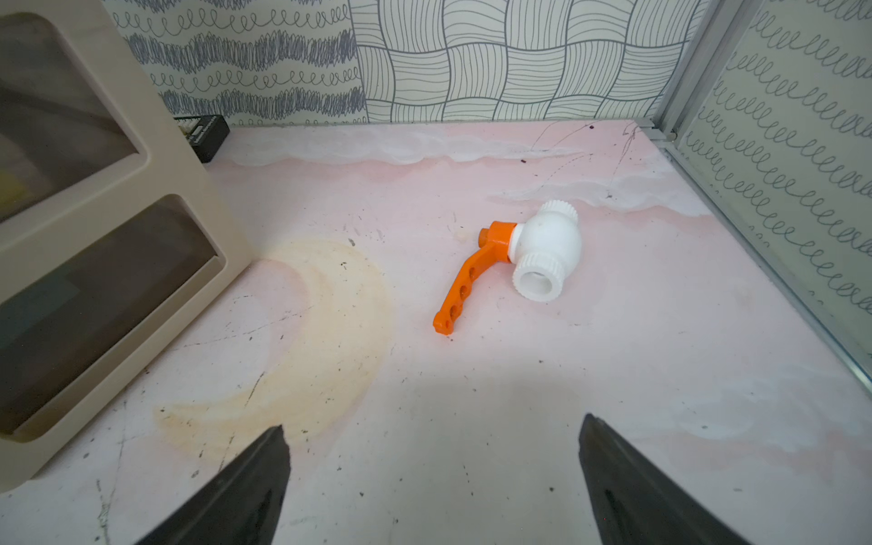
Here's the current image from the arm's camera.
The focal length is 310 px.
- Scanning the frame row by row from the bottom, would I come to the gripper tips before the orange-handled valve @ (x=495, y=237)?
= yes
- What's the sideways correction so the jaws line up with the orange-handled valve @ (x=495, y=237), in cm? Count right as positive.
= 4.3
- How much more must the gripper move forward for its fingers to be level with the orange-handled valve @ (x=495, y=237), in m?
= 0.139
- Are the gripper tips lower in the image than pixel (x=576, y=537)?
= no
